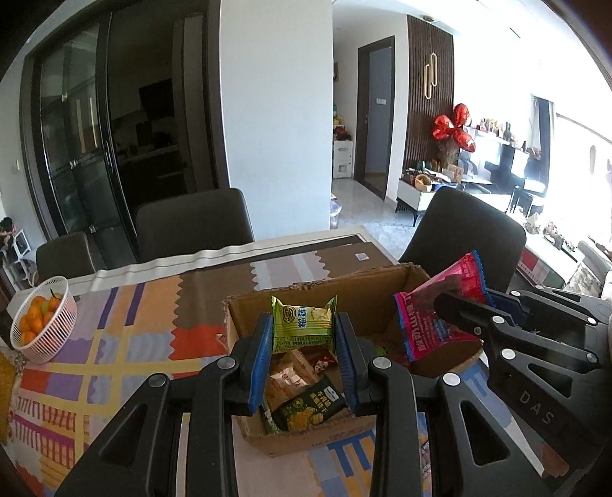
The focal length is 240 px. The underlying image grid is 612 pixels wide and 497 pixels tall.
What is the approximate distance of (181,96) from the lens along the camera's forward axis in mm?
1030

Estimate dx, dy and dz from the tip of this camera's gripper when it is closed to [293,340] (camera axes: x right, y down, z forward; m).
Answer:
(-0.004, 0.005, -0.018)

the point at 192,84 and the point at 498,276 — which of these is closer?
the point at 498,276

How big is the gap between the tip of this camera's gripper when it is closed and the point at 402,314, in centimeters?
9.0

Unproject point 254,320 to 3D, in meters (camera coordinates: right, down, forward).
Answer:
(-0.056, 0.069, 0.258)

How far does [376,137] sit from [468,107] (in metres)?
1.43

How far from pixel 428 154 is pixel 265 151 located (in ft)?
6.54

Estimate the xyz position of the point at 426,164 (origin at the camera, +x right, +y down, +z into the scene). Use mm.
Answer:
(1349, -1046, 2162)

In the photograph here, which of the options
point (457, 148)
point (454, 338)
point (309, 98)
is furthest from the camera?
point (457, 148)

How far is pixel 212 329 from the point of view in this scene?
382 millimetres

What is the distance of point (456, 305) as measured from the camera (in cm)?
11.5

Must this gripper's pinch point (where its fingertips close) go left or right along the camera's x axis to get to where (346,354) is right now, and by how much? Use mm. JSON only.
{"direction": "right", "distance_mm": 17}

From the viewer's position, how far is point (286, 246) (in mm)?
601

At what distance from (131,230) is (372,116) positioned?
3.29 m

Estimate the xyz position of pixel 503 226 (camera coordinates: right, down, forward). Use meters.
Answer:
(0.589, -0.100, 0.501)

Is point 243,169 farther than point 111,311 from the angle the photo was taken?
Yes

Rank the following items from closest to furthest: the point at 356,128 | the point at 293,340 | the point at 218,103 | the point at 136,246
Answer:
the point at 293,340, the point at 218,103, the point at 136,246, the point at 356,128

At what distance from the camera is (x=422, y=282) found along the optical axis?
0.876 feet

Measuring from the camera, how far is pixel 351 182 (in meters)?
3.38

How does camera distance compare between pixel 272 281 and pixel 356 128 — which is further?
pixel 356 128

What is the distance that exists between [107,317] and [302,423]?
47.0 centimetres

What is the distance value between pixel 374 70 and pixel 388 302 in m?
3.50

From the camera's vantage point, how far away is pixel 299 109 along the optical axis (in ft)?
3.53

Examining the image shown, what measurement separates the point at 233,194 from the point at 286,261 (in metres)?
0.29

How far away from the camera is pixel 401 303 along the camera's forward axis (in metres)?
0.18

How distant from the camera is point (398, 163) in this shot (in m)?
2.30

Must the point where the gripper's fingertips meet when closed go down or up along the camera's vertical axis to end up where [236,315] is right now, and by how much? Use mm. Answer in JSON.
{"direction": "down", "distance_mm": 27}
